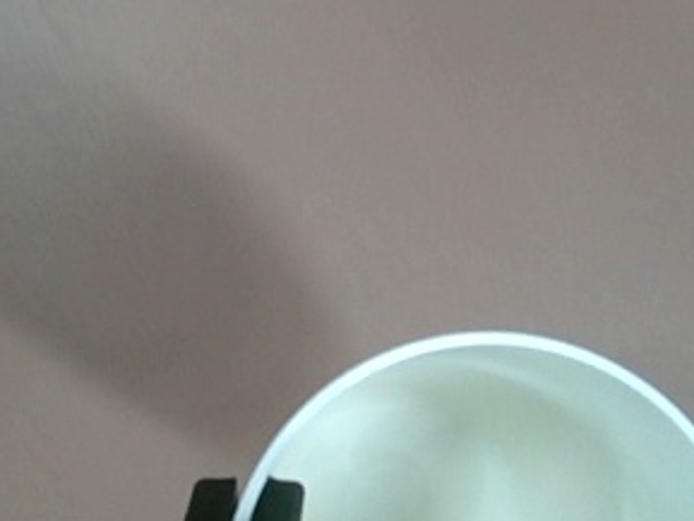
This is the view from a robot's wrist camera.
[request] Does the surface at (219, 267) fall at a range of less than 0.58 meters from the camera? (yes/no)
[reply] yes
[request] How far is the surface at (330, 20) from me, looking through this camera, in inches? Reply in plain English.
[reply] The depth of the surface at (330, 20) is 11.1 inches.
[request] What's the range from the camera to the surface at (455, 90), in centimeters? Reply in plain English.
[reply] The depth of the surface at (455, 90) is 28.7 centimeters.
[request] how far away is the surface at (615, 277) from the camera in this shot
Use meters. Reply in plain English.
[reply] Along the camera's viewing axis, the surface at (615, 277) is 0.295 meters out.
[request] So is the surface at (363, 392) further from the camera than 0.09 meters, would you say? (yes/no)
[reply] yes
